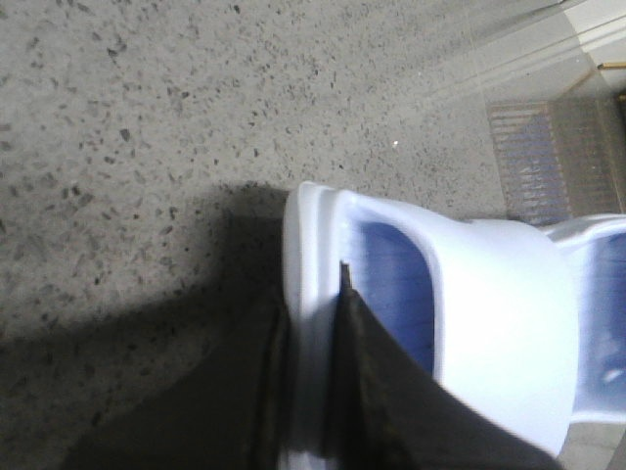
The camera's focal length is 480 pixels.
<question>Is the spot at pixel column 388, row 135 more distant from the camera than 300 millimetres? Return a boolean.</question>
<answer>False</answer>
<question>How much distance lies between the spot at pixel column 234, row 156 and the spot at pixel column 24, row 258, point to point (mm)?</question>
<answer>70</answer>
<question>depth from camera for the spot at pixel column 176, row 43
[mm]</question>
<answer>147</answer>
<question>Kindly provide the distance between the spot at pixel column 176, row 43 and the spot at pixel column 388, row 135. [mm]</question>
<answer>124</answer>
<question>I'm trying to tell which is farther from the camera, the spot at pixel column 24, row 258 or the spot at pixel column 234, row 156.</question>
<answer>spot at pixel column 234, row 156</answer>
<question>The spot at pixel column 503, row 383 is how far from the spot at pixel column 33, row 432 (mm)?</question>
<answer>143</answer>
